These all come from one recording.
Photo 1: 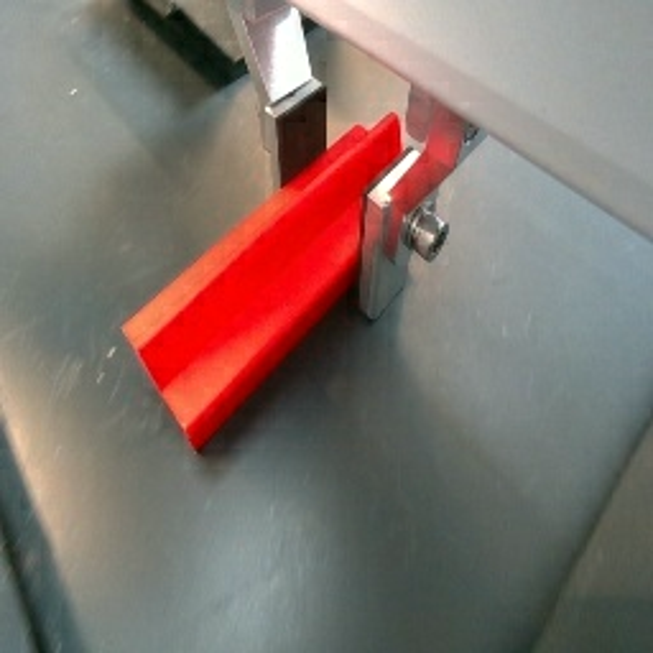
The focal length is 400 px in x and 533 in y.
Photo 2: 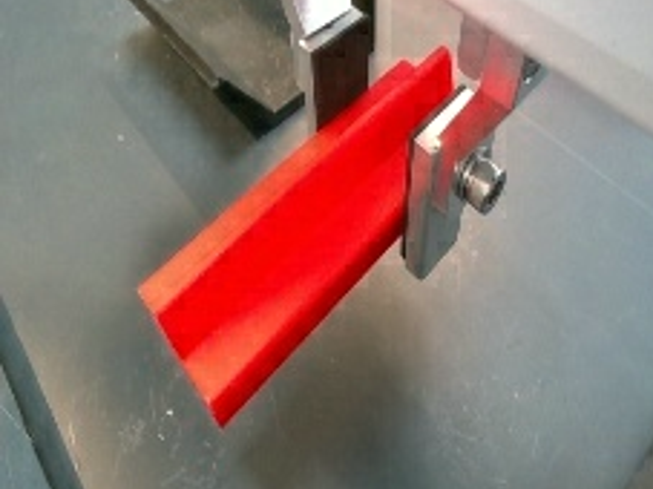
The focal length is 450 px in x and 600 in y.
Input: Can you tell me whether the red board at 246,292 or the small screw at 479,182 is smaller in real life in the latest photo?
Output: the small screw
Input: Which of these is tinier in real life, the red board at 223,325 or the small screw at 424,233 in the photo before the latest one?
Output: the small screw
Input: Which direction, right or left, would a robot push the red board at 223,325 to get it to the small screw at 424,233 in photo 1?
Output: right
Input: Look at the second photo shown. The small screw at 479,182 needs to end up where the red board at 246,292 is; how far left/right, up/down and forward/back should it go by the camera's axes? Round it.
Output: 6 cm to the left, 2 cm down, 1 cm forward
